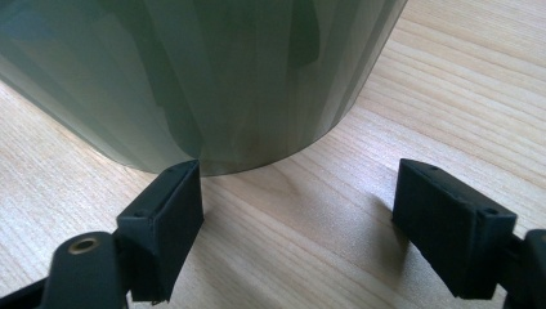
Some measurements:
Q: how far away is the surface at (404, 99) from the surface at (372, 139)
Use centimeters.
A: 3.0 centimetres
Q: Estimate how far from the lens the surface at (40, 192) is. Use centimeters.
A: 11.1 centimetres
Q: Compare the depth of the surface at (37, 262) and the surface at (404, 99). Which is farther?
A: the surface at (404, 99)
